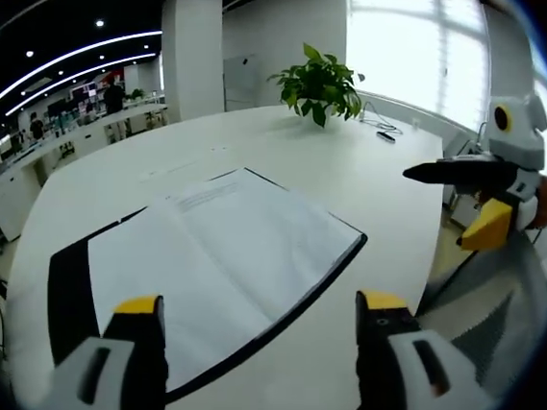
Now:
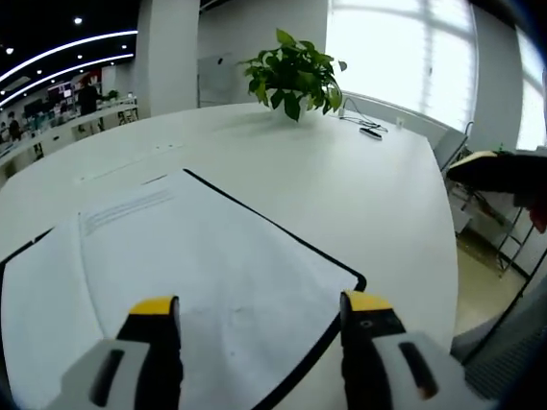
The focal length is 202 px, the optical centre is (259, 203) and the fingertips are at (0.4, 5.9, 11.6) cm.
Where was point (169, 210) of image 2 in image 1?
[243, 199]
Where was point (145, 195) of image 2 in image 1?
[221, 185]
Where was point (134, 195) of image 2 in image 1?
[213, 186]
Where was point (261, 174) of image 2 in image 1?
[301, 173]
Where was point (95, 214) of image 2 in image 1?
[185, 199]
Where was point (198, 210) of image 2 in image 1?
[266, 196]
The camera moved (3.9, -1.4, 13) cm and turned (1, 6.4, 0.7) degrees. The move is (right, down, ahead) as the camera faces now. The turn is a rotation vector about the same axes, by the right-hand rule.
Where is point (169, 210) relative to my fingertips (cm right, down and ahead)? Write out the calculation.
In image 1: (243, 199)
Lens distortion: too large to triangulate
Depth: about 21.8 cm
Right of the camera: about -10.4 cm
Down from the camera: about 0.8 cm
Offset = (right, down, depth) - fingertips = (-10.4, 0.8, 21.8) - (0.4, 5.9, 11.6) = (-10.8, -5.1, 10.2) cm
Is that point where the fingertips would close? no
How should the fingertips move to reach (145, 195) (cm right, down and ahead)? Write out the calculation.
In image 1: (221, 185)
Lens distortion: too large to triangulate
Depth: about 24.3 cm
Right of the camera: about -15.5 cm
Down from the camera: about -1.1 cm
Offset = (right, down, depth) - fingertips = (-15.5, -1.1, 24.3) - (0.4, 5.9, 11.6) = (-15.9, -7.0, 12.7) cm
Is that point where the fingertips would close? no
